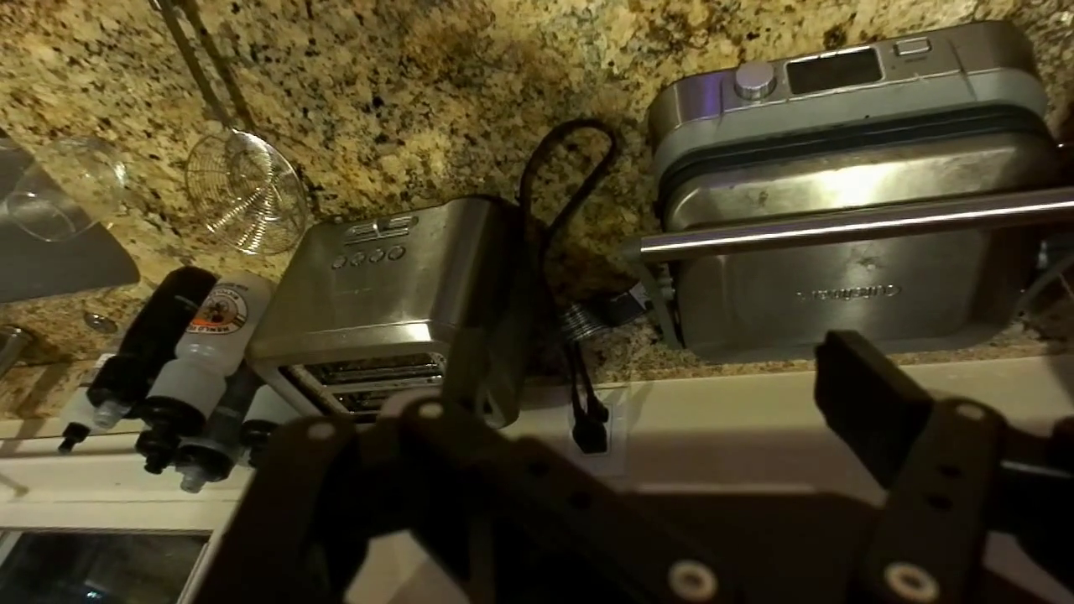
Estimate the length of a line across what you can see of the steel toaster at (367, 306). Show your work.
Actual span ≈ 29.3 cm
Endpoints: (271, 302), (535, 313)
Span in the image = √((535 - 271)² + (313 - 302)²) = 264 px
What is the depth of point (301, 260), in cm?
70.2
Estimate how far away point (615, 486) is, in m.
0.66
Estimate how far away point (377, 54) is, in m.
0.58
